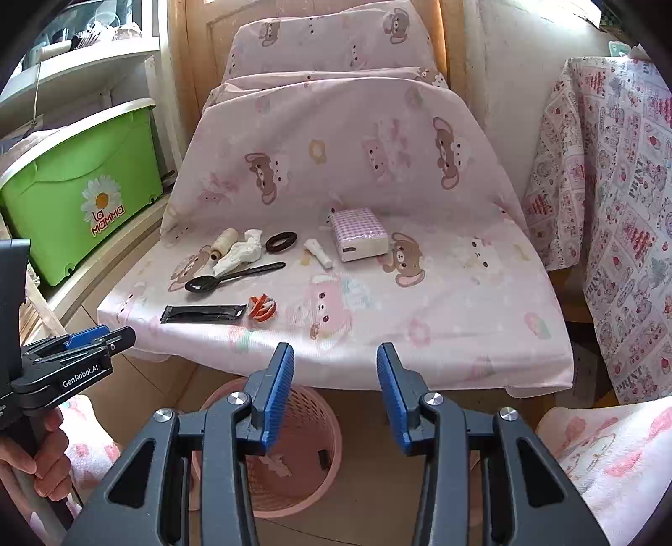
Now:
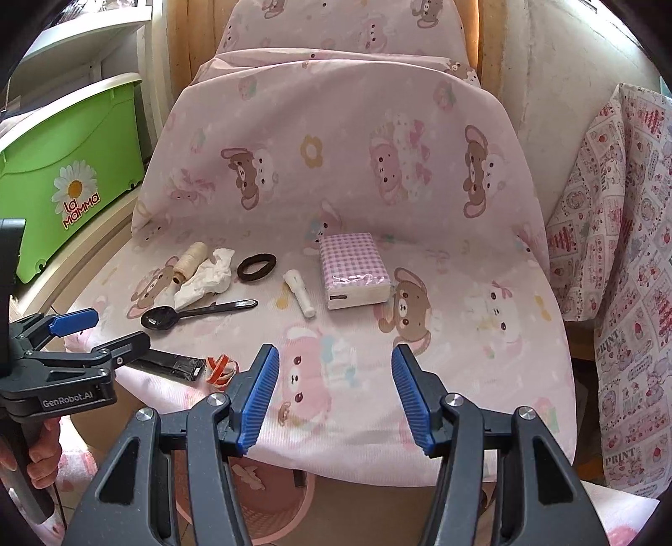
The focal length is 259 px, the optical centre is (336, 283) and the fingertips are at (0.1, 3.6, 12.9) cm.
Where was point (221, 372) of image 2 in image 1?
[261, 305]
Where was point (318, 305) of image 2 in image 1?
[335, 260]
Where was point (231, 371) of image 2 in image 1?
[269, 305]
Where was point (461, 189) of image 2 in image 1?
[436, 167]
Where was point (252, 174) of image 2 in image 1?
[270, 175]
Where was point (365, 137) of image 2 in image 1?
[357, 136]
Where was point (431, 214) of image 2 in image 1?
[416, 190]
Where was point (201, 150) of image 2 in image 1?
[228, 155]
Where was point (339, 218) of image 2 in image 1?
[343, 203]
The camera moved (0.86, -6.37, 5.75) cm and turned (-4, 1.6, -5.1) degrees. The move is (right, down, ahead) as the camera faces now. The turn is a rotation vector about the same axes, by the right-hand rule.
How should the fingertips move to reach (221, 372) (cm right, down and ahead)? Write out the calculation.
Match in image 1: (261, 305)
Lens distortion: too large to triangulate
Depth ≈ 15.8 cm
Right of the camera ≈ -7.9 cm
Down from the camera ≈ 6.2 cm
From the fingertips = (right, down, depth) − fingertips = (-7.9, 6.2, 15.8) − (0.1, 3.6, 12.9) = (-8.0, 2.6, 2.9) cm
Would the fingertips close on that exact spot? no
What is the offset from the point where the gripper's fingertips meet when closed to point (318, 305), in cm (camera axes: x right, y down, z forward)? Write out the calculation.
Match in image 1: (335, 260)
Lens distortion: small
With the camera's turn undone = (335, 260) rotated by (4, -1.6, 5.1) degrees = (331, 241)
Shift in y = 241 − 305 = -64 px
Pixels from centre = 241 − 283 = -42 px
Depth = (focal length × move down − pixels from centre × move ahead) / shift = (259 × (-6.37) − (-42) × 5.75) / (-64) = (-1649.83 − (-241.5)) / (-64) = -1408.33 / (-64) = 22.0 cm
Right of the camera = (x − centre x) × depth / focal length = (318 − 336) × 22.0 / 259 = -1.5 cm
Down from the camera = (y − centre y) × depth / focal length = (305 − 283) × 22.0 / 259 = 1.9 cm
From the fingertips = (right, down, depth) − fingertips = (-1.5, 1.9, 22.0) − (0.1, 3.6, 12.9) = (-1.6, -1.7, 9.1) cm
Would the fingertips close on that exact spot? no
